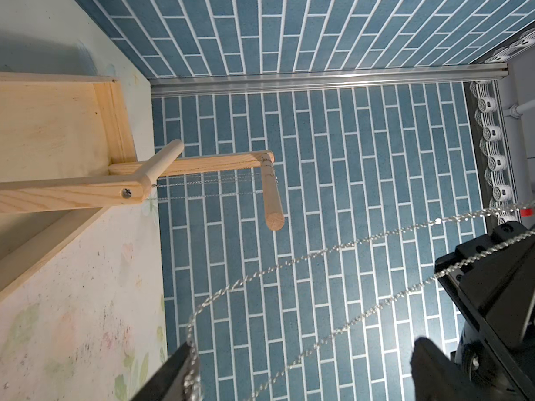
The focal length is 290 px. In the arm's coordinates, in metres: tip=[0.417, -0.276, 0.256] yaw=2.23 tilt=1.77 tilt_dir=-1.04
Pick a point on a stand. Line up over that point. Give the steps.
Stand: pixel (33, 124)
Where the gripper would land: left of the picture
Gap right in the picture: about -0.282 m (measured parallel to the ground, though from here the point appears right of the landing spot)
Gap up in the picture: about 0.031 m
Picture right, in the arm's axes = (cos(yaw), sin(yaw)) = (cos(2.23), sin(2.23)) = (-0.612, 0.790)
Picture up, in the arm's axes = (-sin(yaw), cos(yaw)) = (-0.790, -0.612)
Move = gap right * picture right + gap up * picture up = -0.282 * (-0.612, 0.790) + 0.031 * (-0.790, -0.612) = (0.148, -0.242) m
Goal = tip + move = (0.417, -0.276) + (0.148, -0.242) = (0.565, -0.518) m
Length of the move = sqrt(0.148^2 + (-0.242)^2) = 0.284 m
Already lined up (within 0.02 m)? 0.284 >= 0.02, so no
